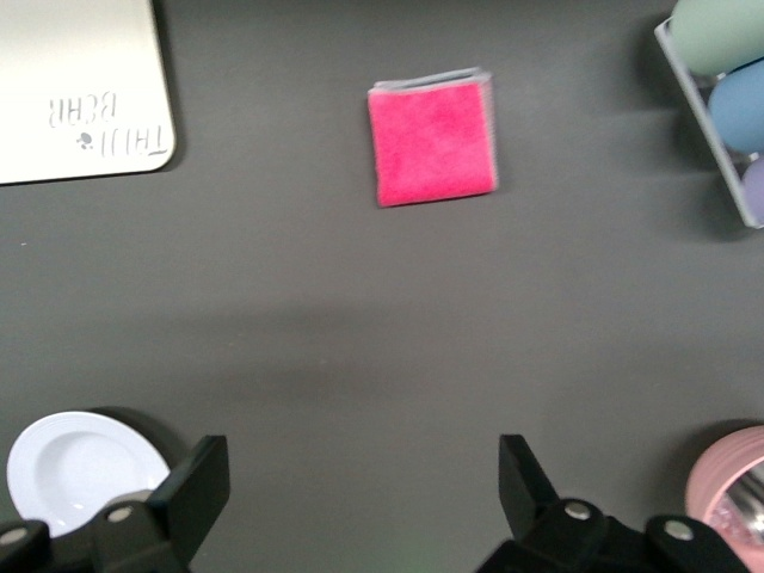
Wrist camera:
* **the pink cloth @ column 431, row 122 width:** 0.119 m
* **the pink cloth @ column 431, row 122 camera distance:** 0.460 m
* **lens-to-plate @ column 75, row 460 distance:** 0.603 m
